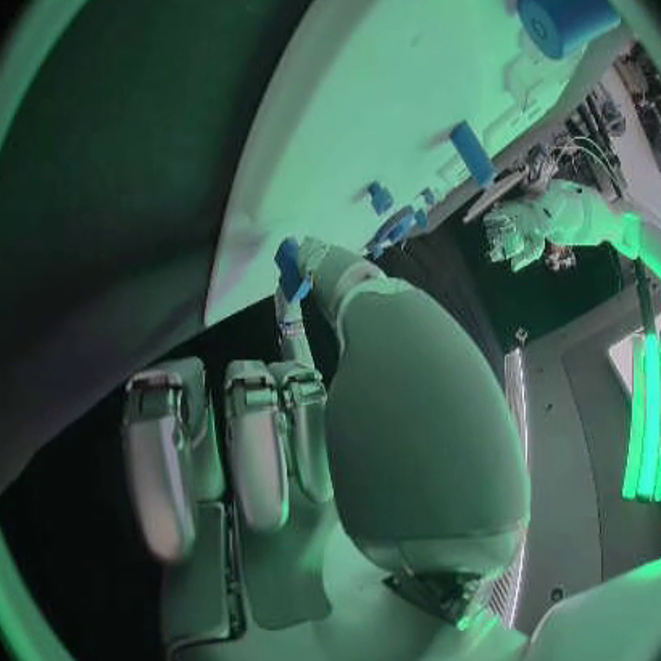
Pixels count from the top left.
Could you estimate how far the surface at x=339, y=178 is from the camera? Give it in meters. 0.098 m
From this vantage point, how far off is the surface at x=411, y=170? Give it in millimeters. 138 mm
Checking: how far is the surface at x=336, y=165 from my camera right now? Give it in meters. 0.087 m
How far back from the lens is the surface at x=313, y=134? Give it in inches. 2.6 in
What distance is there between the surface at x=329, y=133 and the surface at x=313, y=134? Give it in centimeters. 0.7 cm
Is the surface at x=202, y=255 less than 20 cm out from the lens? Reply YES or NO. YES
